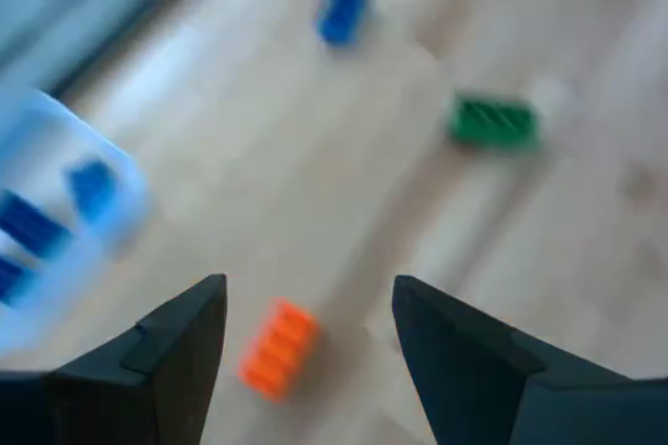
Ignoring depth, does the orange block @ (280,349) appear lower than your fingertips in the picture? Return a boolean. True.
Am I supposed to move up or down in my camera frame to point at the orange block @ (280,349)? Down.
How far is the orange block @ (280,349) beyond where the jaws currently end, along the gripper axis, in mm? About 149 mm.
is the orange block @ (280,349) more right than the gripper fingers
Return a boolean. False
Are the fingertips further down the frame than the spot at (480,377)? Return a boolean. False.
